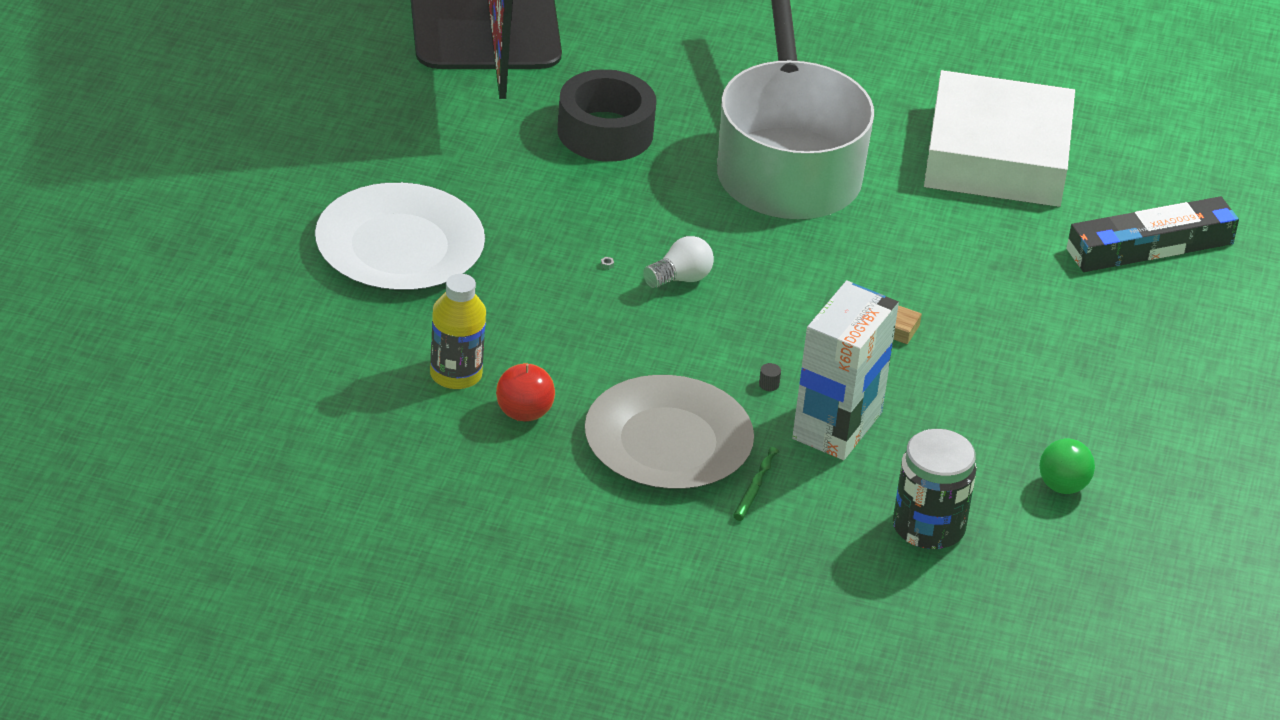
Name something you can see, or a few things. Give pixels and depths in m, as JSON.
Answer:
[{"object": "pot", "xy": [793, 133], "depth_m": 4.343}, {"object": "cap", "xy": [770, 377], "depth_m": 3.994}]

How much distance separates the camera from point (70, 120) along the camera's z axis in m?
4.272

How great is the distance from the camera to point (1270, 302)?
4.179 meters

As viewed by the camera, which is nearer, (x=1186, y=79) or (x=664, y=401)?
(x=664, y=401)

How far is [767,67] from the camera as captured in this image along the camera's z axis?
4289mm

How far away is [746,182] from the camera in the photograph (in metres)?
4.220

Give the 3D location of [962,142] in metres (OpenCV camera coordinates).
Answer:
(0.362, -0.244, 4.269)

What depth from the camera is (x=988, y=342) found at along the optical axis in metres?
4.093

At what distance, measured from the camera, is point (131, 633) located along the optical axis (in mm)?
3669

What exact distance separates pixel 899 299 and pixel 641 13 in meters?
0.578

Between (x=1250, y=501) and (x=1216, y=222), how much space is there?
41.7 centimetres

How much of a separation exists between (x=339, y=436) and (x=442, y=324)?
0.514 ft

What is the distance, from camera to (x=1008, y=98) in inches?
170.79

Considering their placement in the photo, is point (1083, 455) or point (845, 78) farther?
point (845, 78)

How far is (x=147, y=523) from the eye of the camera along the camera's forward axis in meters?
3.787

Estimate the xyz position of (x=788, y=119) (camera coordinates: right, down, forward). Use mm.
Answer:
(169, -275, 4342)

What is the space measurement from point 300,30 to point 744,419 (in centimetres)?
83.0

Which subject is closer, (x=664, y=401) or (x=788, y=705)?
(x=788, y=705)
